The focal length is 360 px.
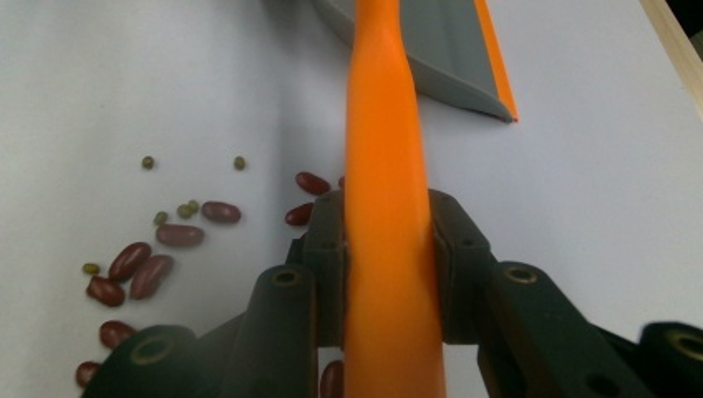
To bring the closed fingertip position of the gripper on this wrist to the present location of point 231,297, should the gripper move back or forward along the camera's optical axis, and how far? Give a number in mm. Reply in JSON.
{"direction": "forward", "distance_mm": 21}

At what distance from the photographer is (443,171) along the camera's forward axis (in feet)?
0.61

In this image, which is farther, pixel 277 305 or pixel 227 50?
pixel 227 50

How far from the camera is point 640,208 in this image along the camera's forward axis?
0.22 metres

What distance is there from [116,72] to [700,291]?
32.1 centimetres

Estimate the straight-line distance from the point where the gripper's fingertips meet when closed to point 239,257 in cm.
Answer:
6.1

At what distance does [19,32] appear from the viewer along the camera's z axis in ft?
0.51

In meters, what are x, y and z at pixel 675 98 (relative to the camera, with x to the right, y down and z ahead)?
(0.254, -0.078, 0.280)

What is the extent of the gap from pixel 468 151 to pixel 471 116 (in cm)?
2.6

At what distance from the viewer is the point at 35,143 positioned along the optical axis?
13.8cm

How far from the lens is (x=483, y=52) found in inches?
8.98

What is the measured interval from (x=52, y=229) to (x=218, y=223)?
0.182 feet

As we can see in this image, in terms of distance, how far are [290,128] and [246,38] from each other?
59 mm

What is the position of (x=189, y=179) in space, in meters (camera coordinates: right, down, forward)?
(-0.066, -0.007, 0.148)

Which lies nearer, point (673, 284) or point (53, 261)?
point (53, 261)

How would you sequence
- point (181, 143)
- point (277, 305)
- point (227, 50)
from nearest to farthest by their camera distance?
1. point (277, 305)
2. point (181, 143)
3. point (227, 50)

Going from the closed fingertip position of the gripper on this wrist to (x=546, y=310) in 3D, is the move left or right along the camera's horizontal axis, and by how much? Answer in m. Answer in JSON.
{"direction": "right", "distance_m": 0.023}

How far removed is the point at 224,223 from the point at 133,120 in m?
0.06

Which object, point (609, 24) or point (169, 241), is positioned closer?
point (169, 241)

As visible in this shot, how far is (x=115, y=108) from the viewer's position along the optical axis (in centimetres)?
15.2

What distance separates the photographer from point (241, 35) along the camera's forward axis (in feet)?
0.62

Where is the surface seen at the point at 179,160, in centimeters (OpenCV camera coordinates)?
(-7.2, -1.6, 15.1)

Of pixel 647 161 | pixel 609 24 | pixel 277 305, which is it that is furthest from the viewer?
pixel 609 24

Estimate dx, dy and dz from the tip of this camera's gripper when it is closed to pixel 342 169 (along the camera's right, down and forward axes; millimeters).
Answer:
(-13, -20, 59)

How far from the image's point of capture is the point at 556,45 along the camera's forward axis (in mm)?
268

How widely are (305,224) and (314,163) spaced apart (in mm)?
31

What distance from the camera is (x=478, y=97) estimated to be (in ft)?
0.64
